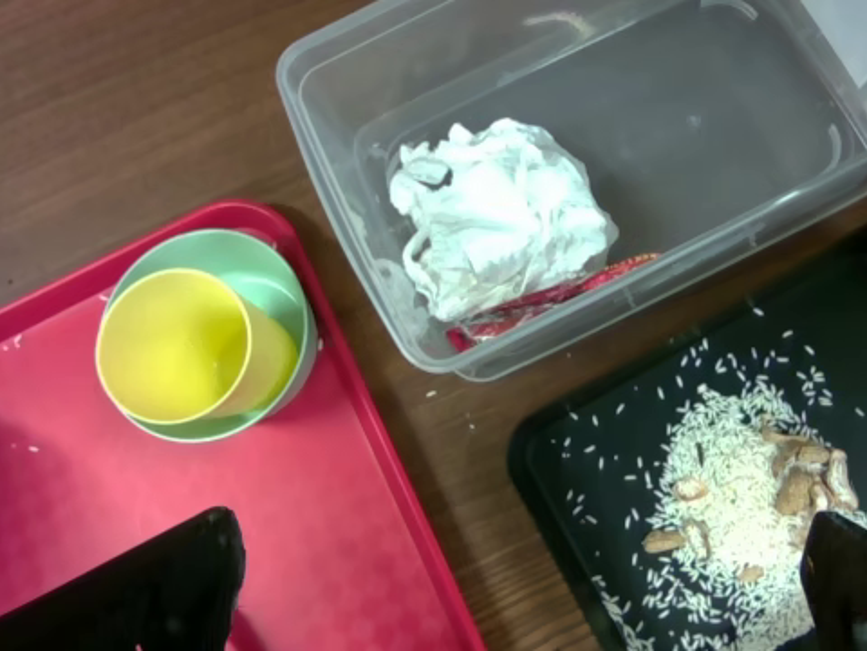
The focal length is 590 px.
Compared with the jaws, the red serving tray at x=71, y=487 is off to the left.
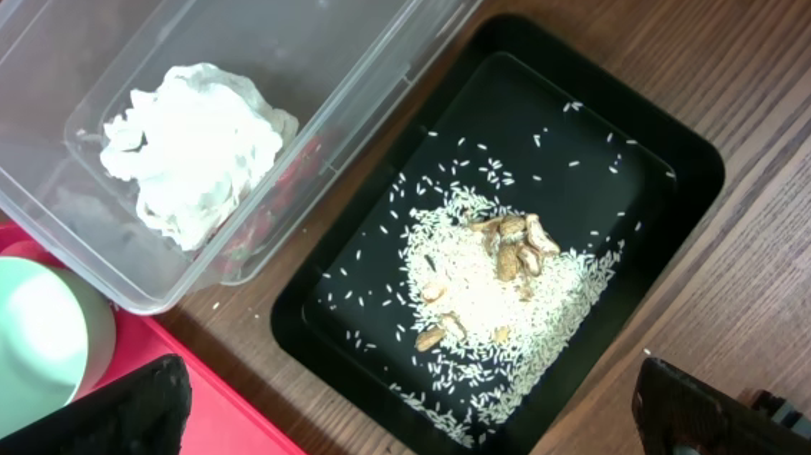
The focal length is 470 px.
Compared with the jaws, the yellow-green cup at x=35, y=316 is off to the left.
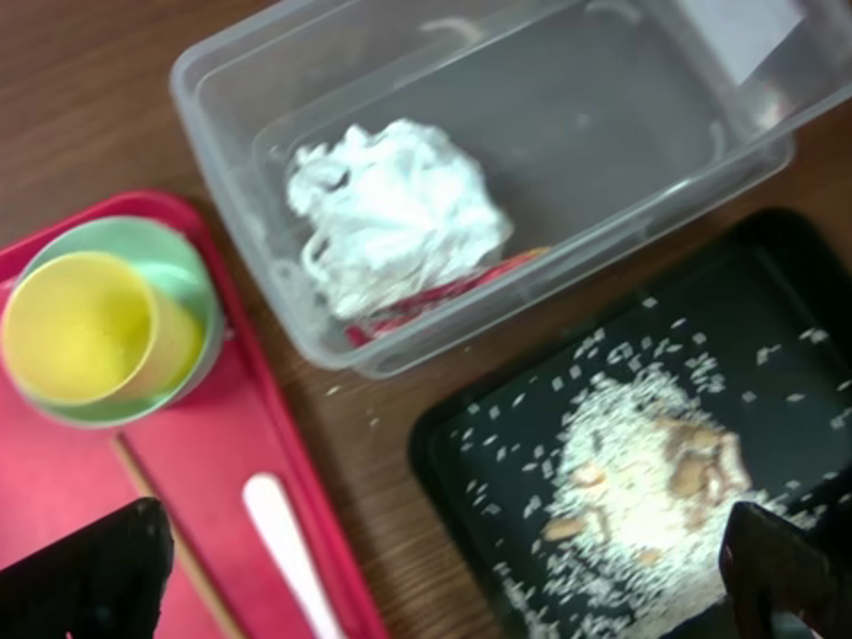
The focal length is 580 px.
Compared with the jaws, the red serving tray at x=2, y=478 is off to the left.
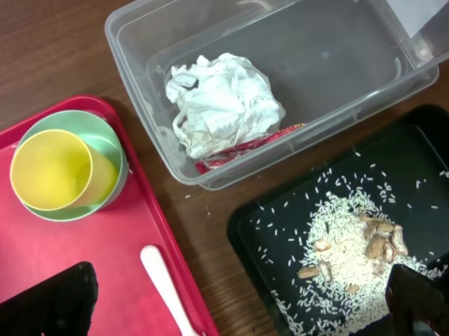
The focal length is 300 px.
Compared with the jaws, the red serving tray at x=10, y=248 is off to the left.
